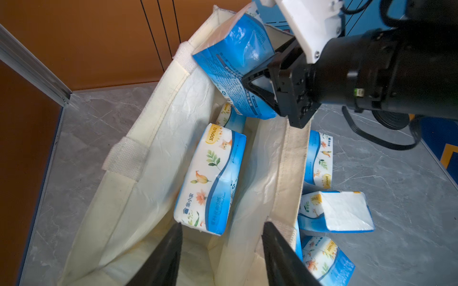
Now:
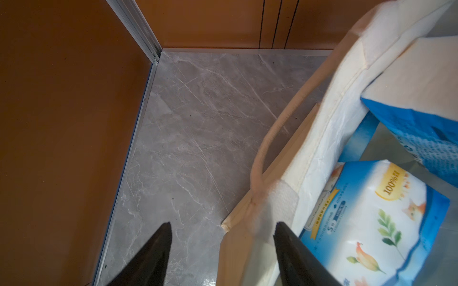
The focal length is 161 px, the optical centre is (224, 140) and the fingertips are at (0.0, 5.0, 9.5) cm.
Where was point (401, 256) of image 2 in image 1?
[219, 169]
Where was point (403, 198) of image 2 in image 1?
[219, 140]
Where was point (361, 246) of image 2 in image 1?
[198, 172]
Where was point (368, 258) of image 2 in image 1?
[202, 177]
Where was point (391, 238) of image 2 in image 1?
[214, 162]
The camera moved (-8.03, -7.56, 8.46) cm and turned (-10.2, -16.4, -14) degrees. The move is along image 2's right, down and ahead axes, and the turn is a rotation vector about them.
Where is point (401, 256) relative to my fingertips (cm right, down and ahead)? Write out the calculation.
Same point in image 1: (219, 169)
Lens distortion: small
Corrected for the turn = (219, 169) rotated by (10.2, 16.4, 14) degrees = (262, 144)
Disparity in x = 262 - 401 = -139 px
Pixels from centre = 262 - 224 = 38 px
Depth = (focal length · move right - pixels from centre · move ahead) / disparity = (161 · (-8.03) - 38 · 8.46) / (-139) = (-1292.83 - 321.48) / (-139) = -1614.31 / (-139) = 11.6 cm
Right of the camera ≈ 12.8 cm
Down from the camera ≈ 7.9 cm
Offset = (right, down, depth) - fingertips = (12.8, 7.9, 11.6) - (0.0, 5.0, 9.5) = (12.8, 2.9, 2.1) cm
Between the fingers? no
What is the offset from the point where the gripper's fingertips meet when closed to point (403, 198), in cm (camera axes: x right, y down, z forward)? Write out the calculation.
Same point in image 1: (219, 140)
Lens distortion: small
Corrected for the turn = (219, 140) rotated by (10.2, 16.4, 14) degrees = (270, 115)
Disparity in x = 270 - 403 = -133 px
Pixels from centre = 270 - 224 = 46 px
Depth = (focal length · move right - pixels from centre · move ahead) / disparity = (161 · (-8.03) - 46 · 8.46) / (-133) = (-1292.83 - 389.16) / (-133) = -1681.99 / (-133) = 12.6 cm
Right of the camera ≈ 14.0 cm
Down from the camera ≈ 4.3 cm
Offset = (right, down, depth) - fingertips = (14.0, 4.3, 12.6) - (0.0, 5.0, 9.5) = (14.0, -0.7, 3.1) cm
Between the fingers? no
